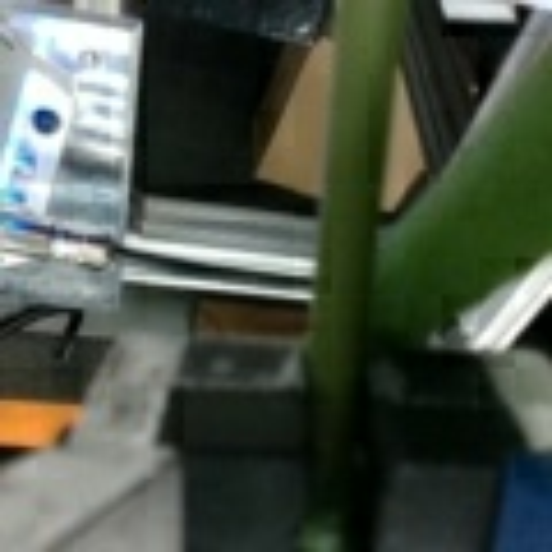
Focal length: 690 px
**Question:** What's the as-the-crow-flies distance from the point at (292, 232) to the point at (117, 62)?
1) 46.1 centimeters 2) 22.2 centimeters
**Answer:** 2) 22.2 centimeters

**Question:** Which one's further back, the point at (117, 209) or the point at (292, 232)?
1) the point at (292, 232) 2) the point at (117, 209)
**Answer:** 1) the point at (292, 232)

**Question:** How far does the point at (117, 62) lie from the point of view of this shot?
1) 23.0 centimeters 2) 38.6 centimeters
**Answer:** 2) 38.6 centimeters

**Question:** What is the true 3D distance from the point at (236, 255) to the point at (25, 232)?
1) 6.0 centimeters 2) 3.4 centimeters 3) 10.5 centimeters 4) 18.3 centimeters
**Answer:** 4) 18.3 centimeters

**Question:** What's the 3D distance the point at (117, 209) to the point at (407, 131)?
1) 78.1 centimeters 2) 37.8 centimeters
**Answer:** 1) 78.1 centimeters

**Question:** Please determine whether the point at (236, 255) is closer to the camera than the point at (407, 131).
1) No 2) Yes
**Answer:** 2) Yes

